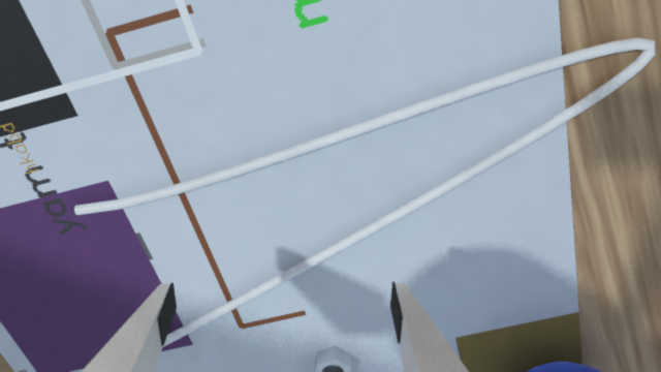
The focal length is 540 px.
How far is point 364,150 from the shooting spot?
208mm

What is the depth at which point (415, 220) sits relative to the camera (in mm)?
223

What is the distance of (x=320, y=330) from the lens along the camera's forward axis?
0.25m

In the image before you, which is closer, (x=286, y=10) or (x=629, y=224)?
(x=286, y=10)

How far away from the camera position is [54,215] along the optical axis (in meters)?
0.22

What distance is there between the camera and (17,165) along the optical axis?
0.21 m

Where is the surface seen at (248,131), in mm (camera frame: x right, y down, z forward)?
(-31, -21, 204)

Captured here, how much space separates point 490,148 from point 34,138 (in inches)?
6.85

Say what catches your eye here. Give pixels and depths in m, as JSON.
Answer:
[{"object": "nut", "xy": [333, 358], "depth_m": 0.248}]

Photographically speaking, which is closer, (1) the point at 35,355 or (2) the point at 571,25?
(2) the point at 571,25

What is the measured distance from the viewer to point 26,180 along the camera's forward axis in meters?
0.21

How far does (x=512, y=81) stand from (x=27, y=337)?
0.24m

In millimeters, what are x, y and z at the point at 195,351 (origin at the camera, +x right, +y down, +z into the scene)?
(-64, 79, 255)

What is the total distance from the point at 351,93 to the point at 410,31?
3.0 centimetres

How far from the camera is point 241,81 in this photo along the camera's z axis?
0.20m

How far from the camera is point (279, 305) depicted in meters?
0.24

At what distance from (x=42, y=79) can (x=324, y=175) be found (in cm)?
10.8

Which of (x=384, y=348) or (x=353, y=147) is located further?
(x=384, y=348)
